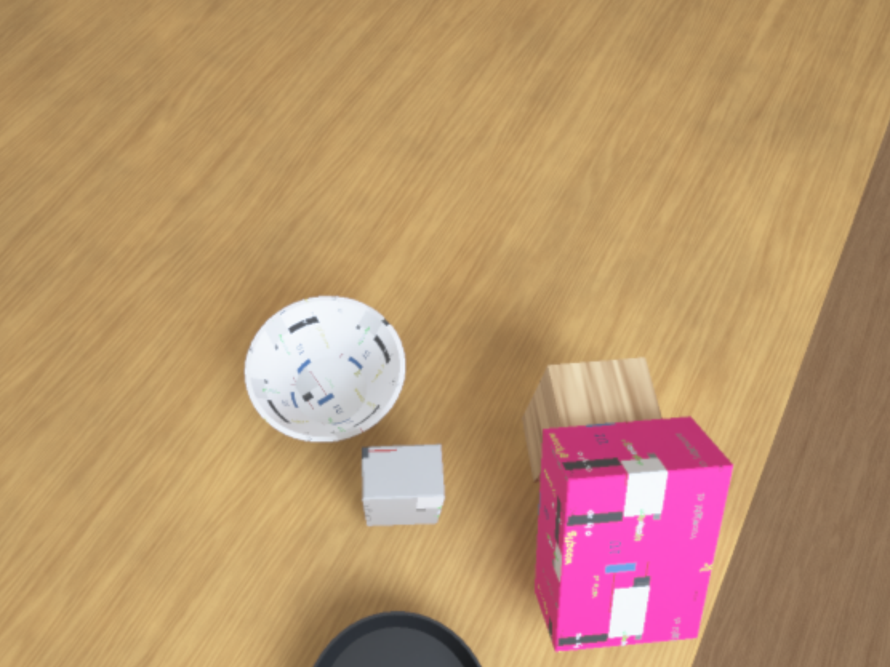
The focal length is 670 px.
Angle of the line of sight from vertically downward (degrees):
28°
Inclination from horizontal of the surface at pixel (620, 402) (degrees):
0°
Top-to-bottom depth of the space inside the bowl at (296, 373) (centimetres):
3 cm
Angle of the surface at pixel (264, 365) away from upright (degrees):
29°
